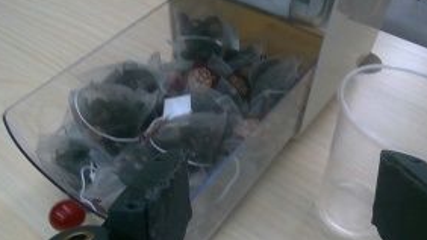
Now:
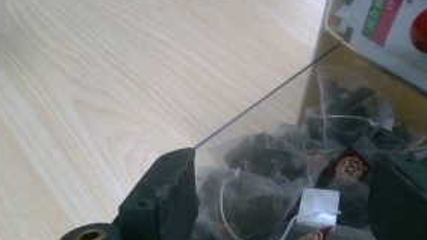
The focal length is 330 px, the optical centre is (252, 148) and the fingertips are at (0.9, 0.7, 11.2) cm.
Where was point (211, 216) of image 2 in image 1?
[80, 128]
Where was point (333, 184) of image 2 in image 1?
[187, 91]
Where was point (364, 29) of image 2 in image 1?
out of view
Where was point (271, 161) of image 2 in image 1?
[137, 82]
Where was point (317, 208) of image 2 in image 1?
[175, 111]
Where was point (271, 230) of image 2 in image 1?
[132, 128]
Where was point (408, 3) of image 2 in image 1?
out of view
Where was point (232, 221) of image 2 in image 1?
[96, 124]
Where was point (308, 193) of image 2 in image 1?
[168, 102]
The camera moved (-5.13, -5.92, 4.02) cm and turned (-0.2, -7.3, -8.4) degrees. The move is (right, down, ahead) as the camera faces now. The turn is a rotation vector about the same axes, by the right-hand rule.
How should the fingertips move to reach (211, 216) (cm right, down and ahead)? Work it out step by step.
Same point in image 1: (80, 128)
Lens distortion: small
With the camera's turn undone = (80, 128) rotated by (0.2, 7.3, 8.4) degrees = (135, 107)
Parallax in y = 107 - 216 = -109 px
Pixels from centre = 107 - 148 = -41 px
Depth = (focal length * move down - pixels from centre * move ahead) / parallax = (330 * (-5.92) - (-41) * 4.02) / (-109) = (-1953.6 - (-164.82)) / (-109) = -1788.78 / (-109) = 16.4 cm
Right of the camera = (x - centre x) * depth / focal length = (211 - 252) * 16.4 / 330 = -2.0 cm
Down from the camera = (y - centre y) * depth / focal length = (216 - 148) * 16.4 / 330 = 3.4 cm
From the fingertips = (right, down, depth) - fingertips = (-2.0, 3.4, 16.4) - (0.9, 0.7, 11.2) = (-2.9, 2.7, 5.2) cm
Would closing now pinch that exact spot? no
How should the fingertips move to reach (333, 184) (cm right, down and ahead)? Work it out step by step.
Same point in image 1: (187, 91)
Lens distortion: small
With the camera's turn undone = (187, 91) rotated by (0.2, 7.3, 8.4) degrees = (239, 85)
Parallax in y = 85 - 184 = -99 px
Pixels from centre = 85 - 148 = -63 px
Depth = (focal length * move down - pixels from centre * move ahead) / parallax = (330 * (-5.92) - (-63) * 4.02) / (-99) = (-1953.6 - (-253.26)) / (-99) = -1700.34 / (-99) = 17.2 cm
Right of the camera = (x - centre x) * depth / focal length = (333 - 252) * 17.2 / 330 = 4.2 cm
Down from the camera = (y - centre y) * depth / focal length = (184 - 148) * 17.2 / 330 = 1.9 cm
From the fingertips = (right, down, depth) - fingertips = (4.2, 1.9, 17.2) - (0.9, 0.7, 11.2) = (3.3, 1.2, 6.0) cm
Would closing now pinch that exact spot? no
